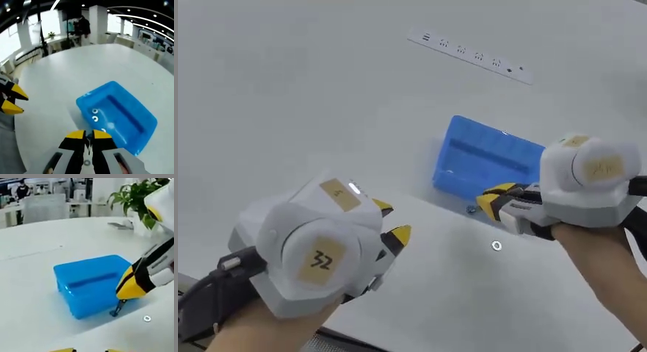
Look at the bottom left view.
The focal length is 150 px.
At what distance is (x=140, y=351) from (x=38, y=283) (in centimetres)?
27.3

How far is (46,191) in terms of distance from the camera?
4.665 meters

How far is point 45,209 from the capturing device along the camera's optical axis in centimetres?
154.4

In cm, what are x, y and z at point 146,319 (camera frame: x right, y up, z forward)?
(11.3, -10.2, 25.4)

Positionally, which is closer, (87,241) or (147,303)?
(147,303)

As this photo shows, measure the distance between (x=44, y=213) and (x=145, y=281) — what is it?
1.583 m

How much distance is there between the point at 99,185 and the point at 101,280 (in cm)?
334.5

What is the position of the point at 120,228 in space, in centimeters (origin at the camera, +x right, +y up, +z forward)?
(20.2, 22.3, 86.7)

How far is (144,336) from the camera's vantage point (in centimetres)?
21.8

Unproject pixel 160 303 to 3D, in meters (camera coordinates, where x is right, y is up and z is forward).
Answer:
(0.161, -0.083, 0.292)

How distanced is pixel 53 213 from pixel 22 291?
1446 mm

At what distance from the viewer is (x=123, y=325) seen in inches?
9.55

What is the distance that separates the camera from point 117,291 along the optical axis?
239 millimetres

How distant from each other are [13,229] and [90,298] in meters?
0.857

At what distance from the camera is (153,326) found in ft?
0.776

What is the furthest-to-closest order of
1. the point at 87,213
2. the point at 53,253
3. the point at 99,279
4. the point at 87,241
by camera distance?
the point at 87,213, the point at 87,241, the point at 53,253, the point at 99,279

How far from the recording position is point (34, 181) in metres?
4.357

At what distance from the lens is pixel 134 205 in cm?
65.9

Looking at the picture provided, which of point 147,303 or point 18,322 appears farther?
point 147,303

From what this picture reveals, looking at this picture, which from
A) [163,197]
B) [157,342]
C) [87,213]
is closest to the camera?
[163,197]

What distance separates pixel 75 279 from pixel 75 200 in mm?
3322

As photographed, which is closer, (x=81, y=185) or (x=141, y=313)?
(x=141, y=313)

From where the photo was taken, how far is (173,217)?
14.3 cm
